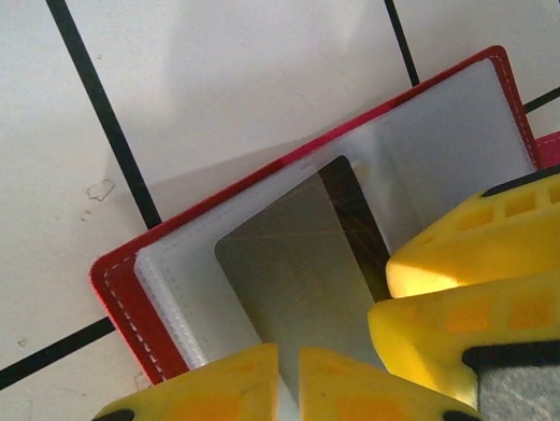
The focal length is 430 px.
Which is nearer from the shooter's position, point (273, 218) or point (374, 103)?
point (273, 218)

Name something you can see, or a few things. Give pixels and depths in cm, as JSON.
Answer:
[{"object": "grey card", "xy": [293, 263], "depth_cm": 11.2}]

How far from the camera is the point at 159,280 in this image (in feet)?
0.306

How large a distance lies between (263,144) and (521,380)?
8.2 cm

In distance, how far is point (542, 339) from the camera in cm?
7.1

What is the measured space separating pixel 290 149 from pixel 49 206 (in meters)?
0.064

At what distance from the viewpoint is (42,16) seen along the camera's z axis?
96mm

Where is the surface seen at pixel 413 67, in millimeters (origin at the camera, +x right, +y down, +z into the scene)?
(46, -49, 146)

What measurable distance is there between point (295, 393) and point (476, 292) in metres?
0.053

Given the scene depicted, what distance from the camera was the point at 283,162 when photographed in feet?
0.393

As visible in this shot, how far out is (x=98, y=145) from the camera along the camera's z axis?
10.1cm

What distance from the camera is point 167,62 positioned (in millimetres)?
108

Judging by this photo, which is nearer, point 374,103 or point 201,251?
point 201,251

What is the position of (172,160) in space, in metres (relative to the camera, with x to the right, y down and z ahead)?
(-0.027, -0.013, 0.109)

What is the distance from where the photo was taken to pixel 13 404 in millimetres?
92

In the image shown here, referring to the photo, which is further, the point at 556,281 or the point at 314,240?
the point at 314,240

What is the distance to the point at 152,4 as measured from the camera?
107 mm

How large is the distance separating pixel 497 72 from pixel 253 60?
99mm
